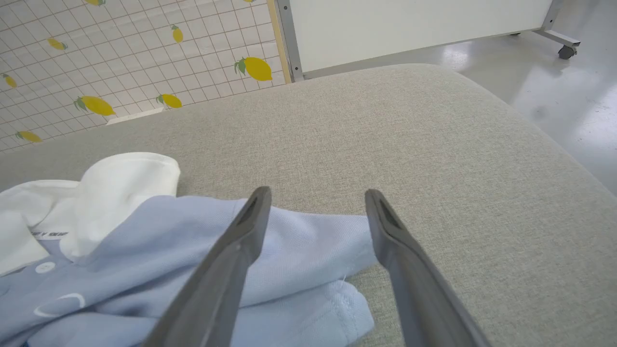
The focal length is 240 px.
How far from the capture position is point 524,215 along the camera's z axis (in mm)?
187

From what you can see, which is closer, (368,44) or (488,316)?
(488,316)

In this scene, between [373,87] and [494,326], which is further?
[373,87]

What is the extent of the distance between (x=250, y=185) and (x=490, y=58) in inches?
54.01

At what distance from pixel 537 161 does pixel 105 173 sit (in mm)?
394

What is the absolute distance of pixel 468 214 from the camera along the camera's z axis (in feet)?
0.630

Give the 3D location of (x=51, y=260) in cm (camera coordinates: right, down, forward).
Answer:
(-22.4, 7.6, 19.3)

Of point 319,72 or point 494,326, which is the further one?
point 319,72

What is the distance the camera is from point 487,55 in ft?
3.652

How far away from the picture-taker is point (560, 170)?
0.704 ft

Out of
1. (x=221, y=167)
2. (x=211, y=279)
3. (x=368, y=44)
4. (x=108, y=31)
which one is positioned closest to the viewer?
(x=211, y=279)

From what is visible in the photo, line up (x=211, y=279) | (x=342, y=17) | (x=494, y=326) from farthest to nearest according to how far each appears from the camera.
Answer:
(x=342, y=17) > (x=494, y=326) > (x=211, y=279)

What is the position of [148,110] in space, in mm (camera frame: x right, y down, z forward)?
(-600, -234, 867)

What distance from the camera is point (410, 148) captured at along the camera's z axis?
24.7 centimetres

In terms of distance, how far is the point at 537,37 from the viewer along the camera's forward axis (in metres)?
1.157

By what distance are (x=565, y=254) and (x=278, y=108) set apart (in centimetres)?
32.1

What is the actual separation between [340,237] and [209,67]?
2.760 ft

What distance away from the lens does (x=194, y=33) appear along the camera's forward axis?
720mm

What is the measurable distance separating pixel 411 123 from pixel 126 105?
0.993 metres

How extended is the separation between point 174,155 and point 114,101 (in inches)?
31.70

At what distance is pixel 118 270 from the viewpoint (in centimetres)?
16.4

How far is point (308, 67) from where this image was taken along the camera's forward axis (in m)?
1.035

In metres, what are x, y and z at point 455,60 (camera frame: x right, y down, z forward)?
(0.698, -0.534, 1.113)
